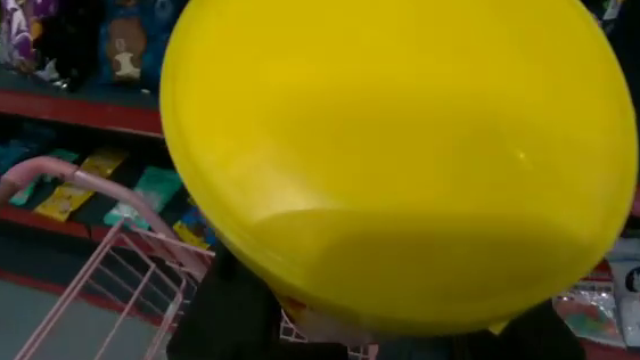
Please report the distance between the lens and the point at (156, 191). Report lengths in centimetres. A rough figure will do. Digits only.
100
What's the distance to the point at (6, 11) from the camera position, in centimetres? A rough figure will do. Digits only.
71
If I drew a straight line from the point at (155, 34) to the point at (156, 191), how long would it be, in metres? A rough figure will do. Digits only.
0.49
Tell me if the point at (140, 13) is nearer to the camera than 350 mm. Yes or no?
No.
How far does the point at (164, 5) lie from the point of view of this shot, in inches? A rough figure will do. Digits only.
24
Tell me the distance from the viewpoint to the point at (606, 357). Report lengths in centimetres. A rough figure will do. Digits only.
71
